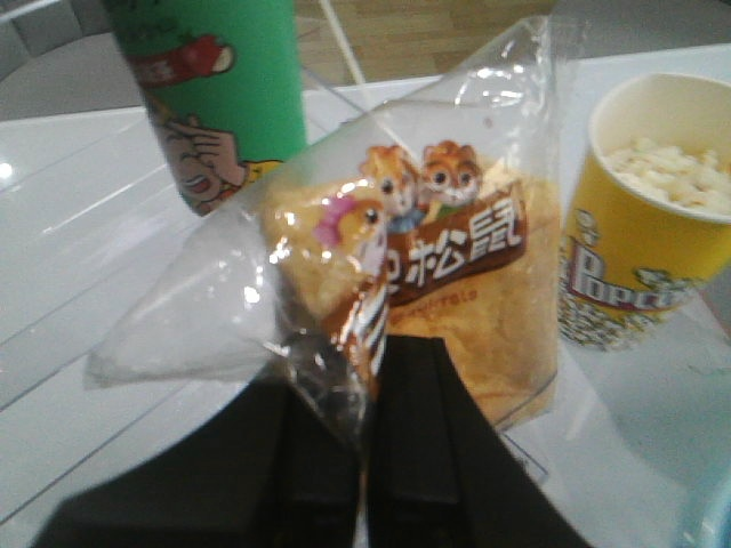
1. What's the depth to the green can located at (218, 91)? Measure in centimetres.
20.7
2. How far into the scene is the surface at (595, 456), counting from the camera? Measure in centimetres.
38.5
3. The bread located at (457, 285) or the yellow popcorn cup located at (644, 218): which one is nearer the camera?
bread
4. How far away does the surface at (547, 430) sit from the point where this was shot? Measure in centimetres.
39.6
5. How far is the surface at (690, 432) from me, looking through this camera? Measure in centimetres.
39.2
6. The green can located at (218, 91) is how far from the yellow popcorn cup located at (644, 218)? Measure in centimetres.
22.5
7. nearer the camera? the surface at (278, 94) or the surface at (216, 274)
surface at (216, 274)
